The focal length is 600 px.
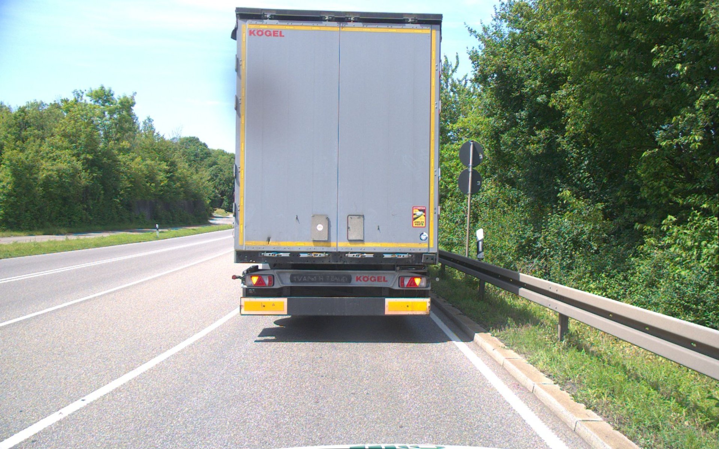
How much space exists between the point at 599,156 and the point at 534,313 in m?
5.21

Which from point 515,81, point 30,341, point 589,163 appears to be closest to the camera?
point 30,341

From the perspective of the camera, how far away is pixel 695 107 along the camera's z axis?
9646mm

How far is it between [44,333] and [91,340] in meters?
0.83

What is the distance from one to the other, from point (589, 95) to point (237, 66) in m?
9.01

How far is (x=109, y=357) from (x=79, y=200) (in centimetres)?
4908

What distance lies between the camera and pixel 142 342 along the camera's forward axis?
743cm

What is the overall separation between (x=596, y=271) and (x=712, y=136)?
129 inches

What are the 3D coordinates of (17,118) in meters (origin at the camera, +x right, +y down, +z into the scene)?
(-40.30, -11.27, 69.96)

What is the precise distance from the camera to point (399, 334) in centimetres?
790

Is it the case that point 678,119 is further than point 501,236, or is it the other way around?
point 501,236

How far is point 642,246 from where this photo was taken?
9675mm

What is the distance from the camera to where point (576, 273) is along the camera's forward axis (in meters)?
12.1

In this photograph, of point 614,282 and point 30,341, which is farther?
point 614,282

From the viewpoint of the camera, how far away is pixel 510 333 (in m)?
7.53

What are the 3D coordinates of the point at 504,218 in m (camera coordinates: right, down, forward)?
(4.08, -0.07, 17.78)

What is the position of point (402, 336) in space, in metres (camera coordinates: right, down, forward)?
(0.49, 1.44, 7.92)

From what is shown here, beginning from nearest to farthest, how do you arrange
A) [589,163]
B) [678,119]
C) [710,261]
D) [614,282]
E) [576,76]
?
1. [710,261]
2. [678,119]
3. [614,282]
4. [576,76]
5. [589,163]

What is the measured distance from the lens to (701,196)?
36.3ft

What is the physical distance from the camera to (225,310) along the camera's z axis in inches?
393

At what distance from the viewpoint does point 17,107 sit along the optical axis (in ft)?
251

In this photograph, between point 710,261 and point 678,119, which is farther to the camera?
point 678,119

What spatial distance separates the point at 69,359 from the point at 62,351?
0.42 m
